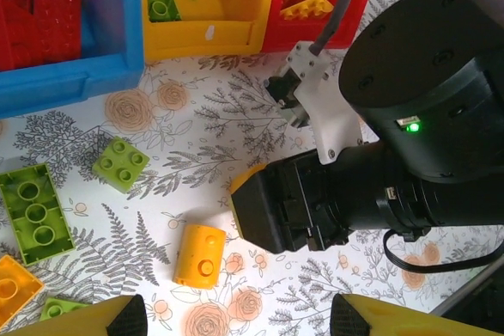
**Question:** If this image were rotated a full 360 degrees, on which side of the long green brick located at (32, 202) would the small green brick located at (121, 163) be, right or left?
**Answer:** Right.

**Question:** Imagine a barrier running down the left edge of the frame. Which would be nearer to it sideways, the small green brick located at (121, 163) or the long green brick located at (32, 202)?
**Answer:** The long green brick.

